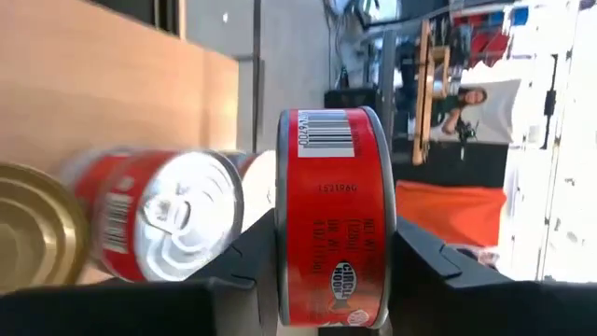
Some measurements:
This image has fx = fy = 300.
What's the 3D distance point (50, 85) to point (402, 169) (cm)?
434 cm
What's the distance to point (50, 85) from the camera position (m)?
0.19 m
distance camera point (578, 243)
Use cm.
392 cm
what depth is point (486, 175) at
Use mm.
4050 mm
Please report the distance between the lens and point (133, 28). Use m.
0.23 m
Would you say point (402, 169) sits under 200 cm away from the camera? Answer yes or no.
No
